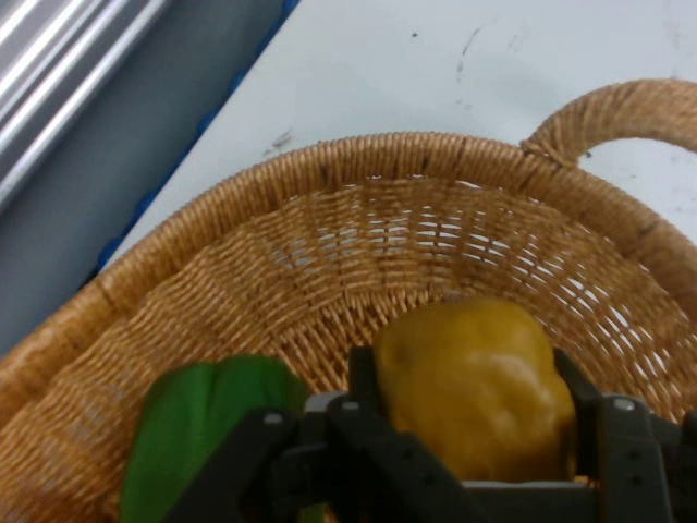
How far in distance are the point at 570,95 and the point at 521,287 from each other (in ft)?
0.388

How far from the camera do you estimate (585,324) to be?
0.934 ft

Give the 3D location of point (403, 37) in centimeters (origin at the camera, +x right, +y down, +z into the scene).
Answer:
(3.0, -12.3, 36.3)

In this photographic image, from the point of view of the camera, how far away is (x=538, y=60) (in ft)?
1.168

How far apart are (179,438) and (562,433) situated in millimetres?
140

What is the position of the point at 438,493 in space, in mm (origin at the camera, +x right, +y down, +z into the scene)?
(13, 35, 99)

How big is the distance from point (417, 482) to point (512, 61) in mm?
301

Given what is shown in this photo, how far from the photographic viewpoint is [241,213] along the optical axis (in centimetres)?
26.8

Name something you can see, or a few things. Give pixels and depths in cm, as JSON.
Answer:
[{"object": "yellow pepper", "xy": [474, 386], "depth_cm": 14.6}]

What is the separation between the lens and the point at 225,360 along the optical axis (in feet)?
0.820

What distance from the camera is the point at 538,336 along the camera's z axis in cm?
16.0

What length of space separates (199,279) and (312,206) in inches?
2.22

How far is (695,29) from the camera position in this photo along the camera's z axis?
1.180ft

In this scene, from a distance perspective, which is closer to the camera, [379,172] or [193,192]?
[379,172]

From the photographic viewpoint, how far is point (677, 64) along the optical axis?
353 mm

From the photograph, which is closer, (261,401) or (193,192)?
(261,401)

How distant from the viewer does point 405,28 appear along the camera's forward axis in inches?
14.37
